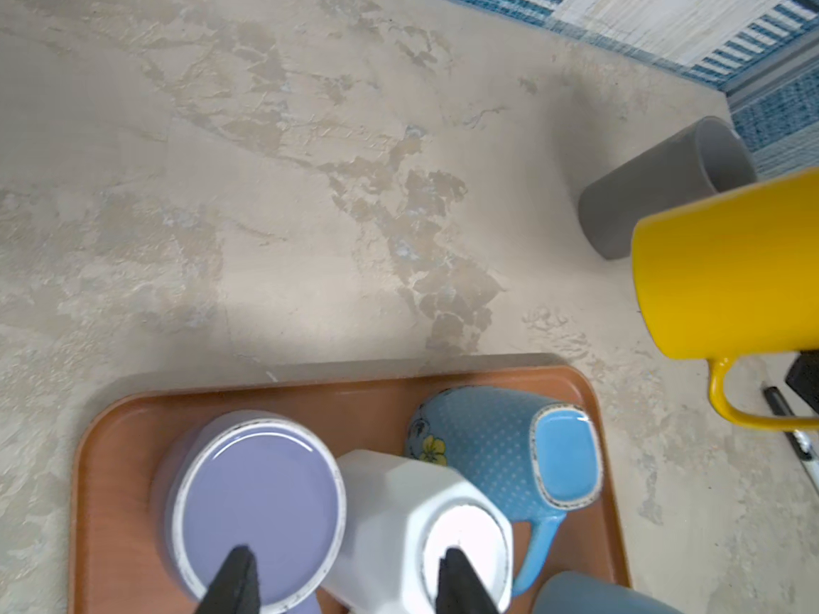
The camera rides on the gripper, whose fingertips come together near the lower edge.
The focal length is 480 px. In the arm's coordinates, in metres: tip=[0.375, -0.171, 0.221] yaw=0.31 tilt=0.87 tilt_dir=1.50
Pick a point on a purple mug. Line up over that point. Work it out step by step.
Purple mug: pixel (246, 480)
Where the gripper would land: (242, 525)
Error right in the image ≈ 0.000 m
Error up in the image ≈ 0.017 m
Image right, in the arm's axes = (cos(yaw), sin(yaw)) = (cos(0.31), sin(0.31)) = (0.952, 0.305)
Image up, in the arm's axes = (-sin(yaw), cos(yaw)) = (-0.305, 0.952)
Move = error right · image right + error up · image up = 0.000 · (0.952, 0.305) + 0.017 · (-0.305, 0.952) = (-0.005, 0.016) m
Target = tip + move = (0.375, -0.171) + (-0.005, 0.016) = (0.370, -0.155) m
Distance to move = √((-0.005)² + 0.016²) = 0.017 m
Lined up before moving (within 0.02 m)? 0.017 < 0.02, so yes
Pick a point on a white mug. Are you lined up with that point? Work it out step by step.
White mug: pixel (421, 512)
Where the gripper would land: (242, 525)
Error right in the image ≈ 0.072 m
Error up in the image ≈ 0.004 m
Image right, in the arm's axes = (cos(yaw), sin(yaw)) = (cos(0.31), sin(0.31)) = (0.952, 0.305)
Image up, in the arm's axes = (-sin(yaw), cos(yaw)) = (-0.305, 0.952)
Move = error right · image right + error up · image up = 0.072 · (0.952, 0.305) + 0.004 · (-0.305, 0.952) = (0.067, 0.026) m
Target = tip + move = (0.375, -0.171) + (0.067, 0.026) = (0.442, -0.145) m
Distance to move = √(0.067² + 0.026²) = 0.072 m
Lined up (within 0.02 m)? 0.072 ≥ 0.02, so no
